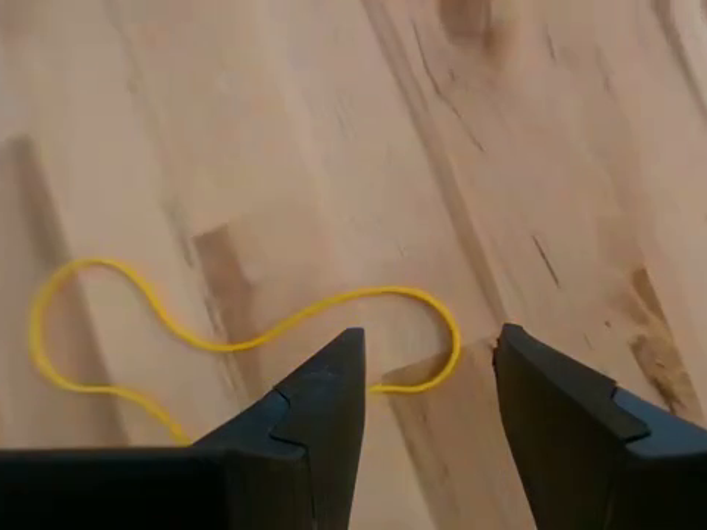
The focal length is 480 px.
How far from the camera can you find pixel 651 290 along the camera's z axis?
13.6 centimetres

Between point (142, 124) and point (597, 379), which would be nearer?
point (597, 379)

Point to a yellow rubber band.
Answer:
[230,346]

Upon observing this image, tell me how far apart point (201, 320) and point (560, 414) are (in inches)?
4.83

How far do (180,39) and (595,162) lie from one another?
0.469 ft

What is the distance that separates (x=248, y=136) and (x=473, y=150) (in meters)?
0.074

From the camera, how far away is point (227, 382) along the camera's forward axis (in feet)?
0.522

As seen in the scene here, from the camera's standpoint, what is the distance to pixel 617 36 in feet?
0.461

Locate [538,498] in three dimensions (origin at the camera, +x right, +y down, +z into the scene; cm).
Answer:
(3.2, 4.0, 7.9)

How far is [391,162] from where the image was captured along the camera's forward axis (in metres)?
0.152

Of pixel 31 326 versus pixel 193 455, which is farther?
pixel 31 326

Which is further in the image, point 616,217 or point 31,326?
point 31,326

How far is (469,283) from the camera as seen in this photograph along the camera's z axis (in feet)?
0.480

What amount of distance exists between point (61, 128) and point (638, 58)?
193 mm

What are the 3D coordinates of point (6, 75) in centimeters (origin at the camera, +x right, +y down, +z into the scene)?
(-12.2, -6.7, 17.8)

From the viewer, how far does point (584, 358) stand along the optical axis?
0.139 meters

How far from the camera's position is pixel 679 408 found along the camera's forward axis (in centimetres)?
13.4

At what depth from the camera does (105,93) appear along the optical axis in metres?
0.171
